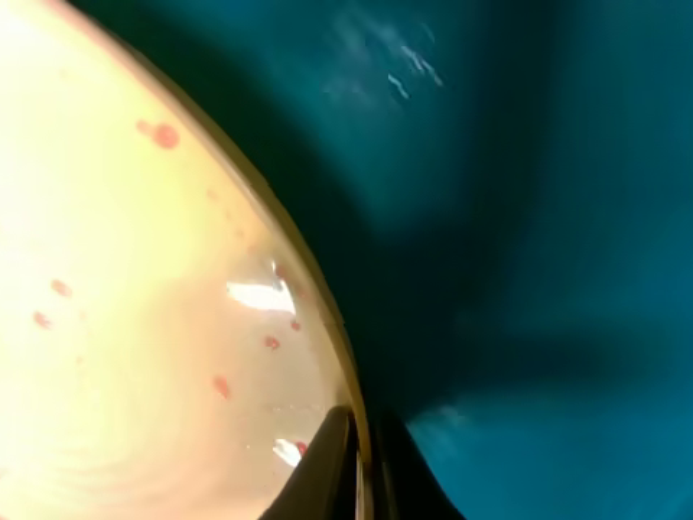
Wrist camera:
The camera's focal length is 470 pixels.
The Euclidean distance from pixel (143,260) to the plate seen at (93,289) measures 0.014 m.
The plate seen at (93,289) sits 0.091 m from the camera.
Relative to the camera, the tray seen at (120,260) sits at a depth of 0.087 m.
The direct distance between pixel (270,249) and pixel (537,59) works out to 0.051 m.
In this image, the depth of pixel (270,249) is roughly 0.081 m.
The distance separating the tray seen at (120,260) and pixel (321,80) is roughly 0.049 m.
Pixel (321,80) sits 0.072 m from the camera.
